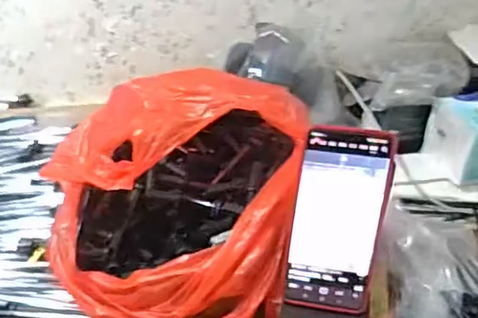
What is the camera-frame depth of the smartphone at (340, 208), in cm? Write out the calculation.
Edge pixels: (357, 128), (325, 310)
Physical span across the line of sight ≈ 16.6 cm
Apparent span = √((357 − 325)² + (310 − 128)²) = 185 px
Focal length ≈ 560 px
Distance = focal length × physical span ÷ apparent span = 560 × 16.6 ÷ 185 = 50.2 cm
